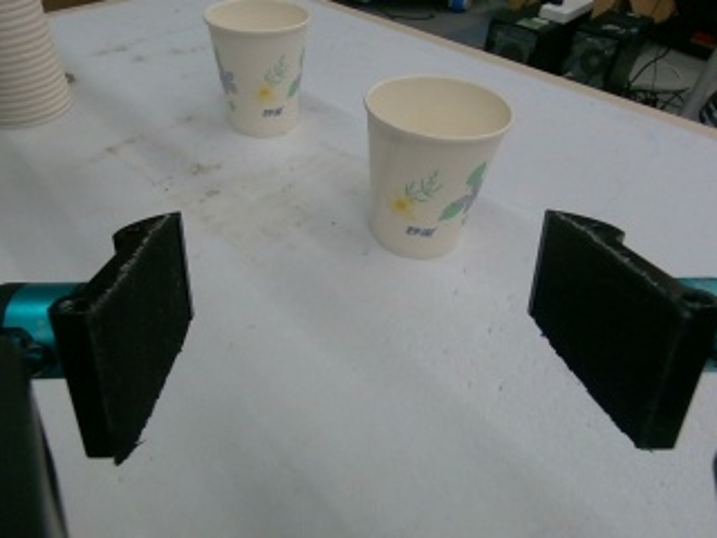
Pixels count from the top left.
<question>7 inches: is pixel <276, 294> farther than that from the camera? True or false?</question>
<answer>true</answer>
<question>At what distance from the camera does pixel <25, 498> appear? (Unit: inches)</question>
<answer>1.7 inches or so.</answer>
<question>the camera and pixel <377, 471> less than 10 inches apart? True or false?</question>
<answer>true</answer>
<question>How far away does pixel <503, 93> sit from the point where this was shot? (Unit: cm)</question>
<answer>45.2 centimetres.</answer>
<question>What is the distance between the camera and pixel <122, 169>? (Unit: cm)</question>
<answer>Roughly 32.3 centimetres.</answer>
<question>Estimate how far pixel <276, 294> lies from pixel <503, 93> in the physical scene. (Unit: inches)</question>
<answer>About 12.5 inches.</answer>
